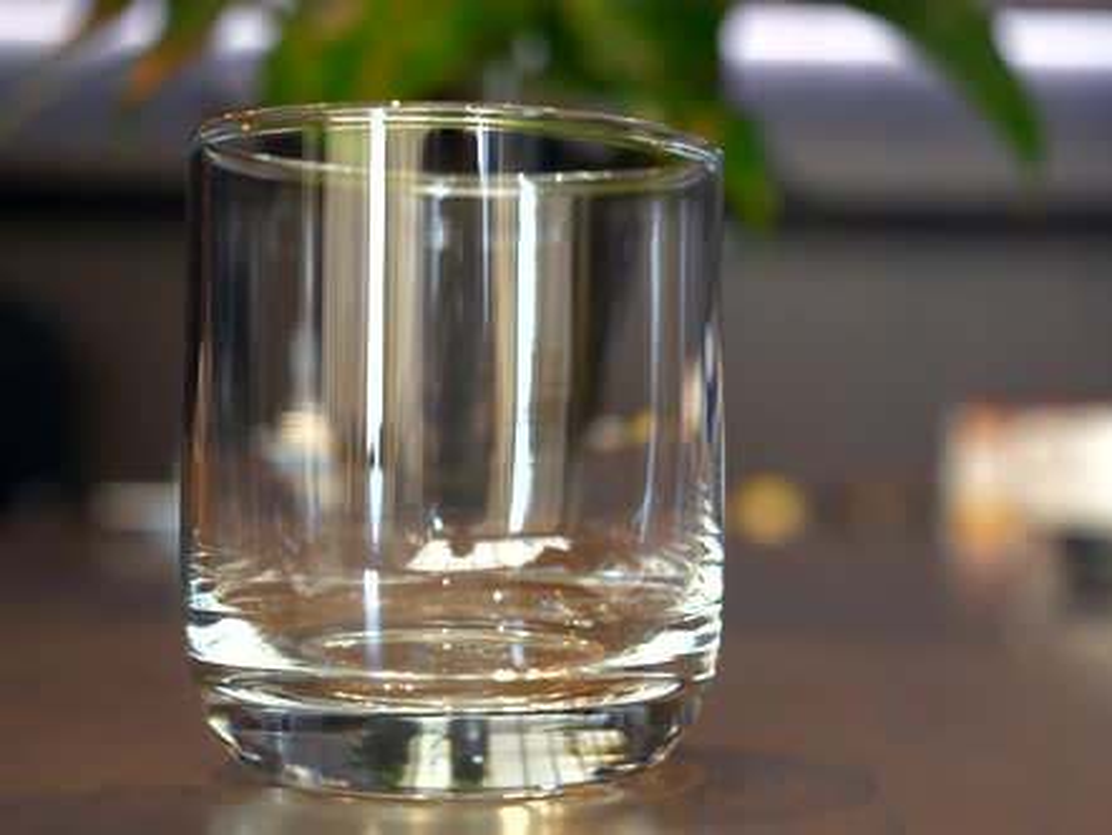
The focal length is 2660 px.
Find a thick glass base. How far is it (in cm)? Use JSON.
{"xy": [451, 745], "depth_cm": 36.4}
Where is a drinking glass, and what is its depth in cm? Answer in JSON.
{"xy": [454, 446], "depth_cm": 37.8}
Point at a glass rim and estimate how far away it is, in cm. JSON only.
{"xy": [509, 116], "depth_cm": 37.4}
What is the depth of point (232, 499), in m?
0.385
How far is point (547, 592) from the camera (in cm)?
38.6
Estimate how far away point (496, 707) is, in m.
0.364
